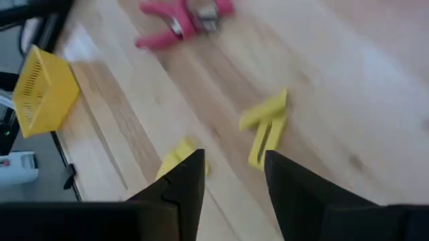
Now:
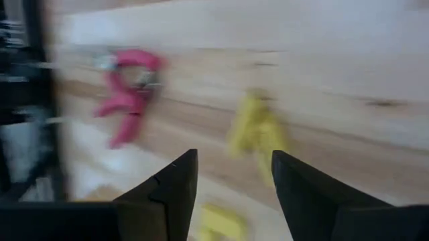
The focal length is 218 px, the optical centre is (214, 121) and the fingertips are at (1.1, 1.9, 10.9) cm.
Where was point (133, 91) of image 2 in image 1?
[191, 16]
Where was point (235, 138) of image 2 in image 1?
[249, 118]
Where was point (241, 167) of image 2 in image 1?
[238, 138]
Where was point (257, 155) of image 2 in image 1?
[255, 137]
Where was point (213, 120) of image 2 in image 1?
[239, 89]
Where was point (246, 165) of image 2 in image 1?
[243, 138]
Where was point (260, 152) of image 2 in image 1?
[260, 137]
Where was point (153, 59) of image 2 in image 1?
[227, 5]
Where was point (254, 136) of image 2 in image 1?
[265, 124]
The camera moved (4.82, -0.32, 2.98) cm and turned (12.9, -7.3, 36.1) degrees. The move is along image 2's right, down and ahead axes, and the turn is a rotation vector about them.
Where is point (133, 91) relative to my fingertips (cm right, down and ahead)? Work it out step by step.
Match in image 1: (191, 16)
Lens distortion: small
Without the rotation = (191, 16) rotated by (-12.9, 7.3, -36.1) degrees = (180, 92)
Parallax in x = 180 - 133 = 47 px
Pixels from centre = 180 - 214 = -34 px
Depth = (focal length * move right - pixels from centre * move ahead) / parallax = (218 * 4.82 - (-34) * 2.98) / 47 = (1050.76 - (-101.32)) / 47 = 1152.08 / 47 = 24.5 cm
Right of the camera = (x - centre x) * depth / focal length = (133 - 214) * 24.5 / 218 = -9.1 cm
Down from the camera = (y - centre y) * depth / focal length = (91 - 121) * 24.5 / 218 = -3.4 cm
From the fingertips = (right, down, depth) - fingertips = (-9.1, -3.4, 24.5) - (1.1, 1.9, 10.9) = (-10.2, -5.3, 13.6) cm
Would the fingertips close on that exact spot? no
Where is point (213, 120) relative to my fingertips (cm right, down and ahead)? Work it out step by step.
Match in image 1: (239, 89)
Lens distortion: small
Without the rotation = (239, 89) rotated by (-12.9, 7.3, -36.1) degrees = (256, 118)
Parallax in x = 256 - 213 = 43 px
Pixels from centre = 256 - 214 = 42 px
Depth = (focal length * move right - pixels from centre * move ahead) / parallax = (218 * 4.82 - 42 * 2.98) / 43 = (1050.76 - 125.16) / 43 = 925.6 / 43 = 21.5 cm
Right of the camera = (x - centre x) * depth / focal length = (213 - 214) * 21.5 / 218 = -0.1 cm
Down from the camera = (y - centre y) * depth / focal length = (120 - 121) * 21.5 / 218 = -0.1 cm
From the fingertips = (right, down, depth) - fingertips = (-0.1, -0.1, 21.5) - (1.1, 1.9, 10.9) = (-1.2, -2.0, 10.6) cm
Would the fingertips close on that exact spot? no
